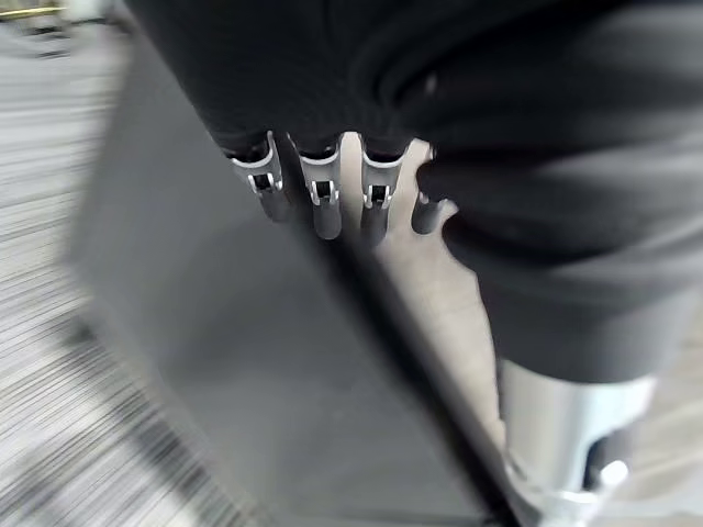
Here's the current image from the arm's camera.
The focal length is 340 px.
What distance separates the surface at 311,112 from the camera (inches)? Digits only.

3.4

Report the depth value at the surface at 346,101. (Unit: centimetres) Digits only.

7.8

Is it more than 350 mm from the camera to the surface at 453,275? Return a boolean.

False

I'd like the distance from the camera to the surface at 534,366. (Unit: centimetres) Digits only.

7.5

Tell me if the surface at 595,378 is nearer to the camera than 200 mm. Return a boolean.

True

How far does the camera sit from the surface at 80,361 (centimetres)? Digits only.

54.3

